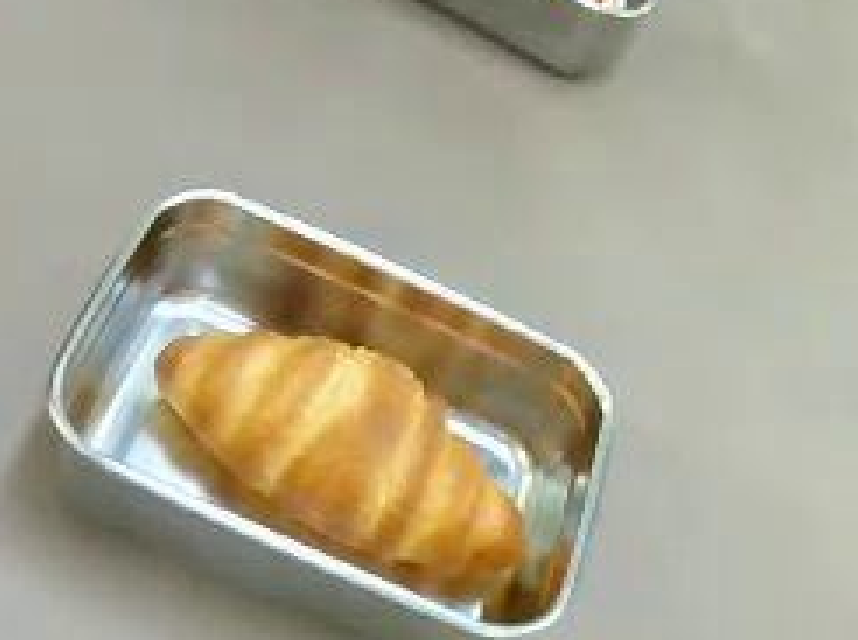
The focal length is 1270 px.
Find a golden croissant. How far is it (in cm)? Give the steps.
Location: (320, 424)
Opposite edges: (232, 335), (488, 590)
Size in pixels = sqrt((488 - 232)^2 + (590 - 335)^2) = 361 px
Physical size: about 13.1 cm
Depth = focal length * physical size / size in pixels = 1270 * 13.1 / 361 = 46.1 cm
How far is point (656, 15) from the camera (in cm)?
71.0
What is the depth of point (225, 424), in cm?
44.4
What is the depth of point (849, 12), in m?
0.793
